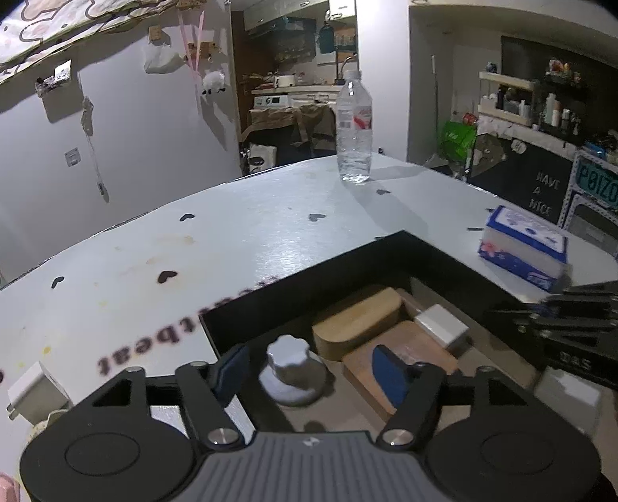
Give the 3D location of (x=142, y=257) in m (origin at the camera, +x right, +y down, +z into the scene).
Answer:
(-0.241, 0.005, 0.383)

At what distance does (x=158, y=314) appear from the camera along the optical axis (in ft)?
0.930

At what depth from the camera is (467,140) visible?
161.2cm

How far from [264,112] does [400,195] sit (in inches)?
31.65

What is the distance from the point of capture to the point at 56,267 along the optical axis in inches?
15.02

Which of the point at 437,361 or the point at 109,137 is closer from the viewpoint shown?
the point at 437,361

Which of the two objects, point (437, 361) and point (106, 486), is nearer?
point (106, 486)

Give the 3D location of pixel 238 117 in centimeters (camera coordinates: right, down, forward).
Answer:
(-29.0, -55.7, 111.6)

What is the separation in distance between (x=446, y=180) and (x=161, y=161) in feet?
3.158

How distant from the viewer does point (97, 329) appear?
26.4cm

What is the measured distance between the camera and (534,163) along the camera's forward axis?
3.710ft

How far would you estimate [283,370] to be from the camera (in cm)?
18.8

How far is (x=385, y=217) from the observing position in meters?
0.443

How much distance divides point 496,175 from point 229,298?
1622mm

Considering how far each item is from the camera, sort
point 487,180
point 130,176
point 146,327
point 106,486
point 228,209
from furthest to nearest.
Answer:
point 487,180, point 130,176, point 228,209, point 146,327, point 106,486

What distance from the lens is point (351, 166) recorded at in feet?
1.841

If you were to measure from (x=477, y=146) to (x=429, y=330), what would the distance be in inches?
63.65

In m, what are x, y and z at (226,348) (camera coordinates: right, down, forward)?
(-0.062, 0.072, 0.209)

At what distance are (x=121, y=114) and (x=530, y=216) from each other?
1.220 meters

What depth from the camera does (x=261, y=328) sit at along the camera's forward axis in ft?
0.725

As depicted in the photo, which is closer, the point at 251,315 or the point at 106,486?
the point at 106,486

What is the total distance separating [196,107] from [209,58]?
20.6 cm

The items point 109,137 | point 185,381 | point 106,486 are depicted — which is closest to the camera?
point 106,486
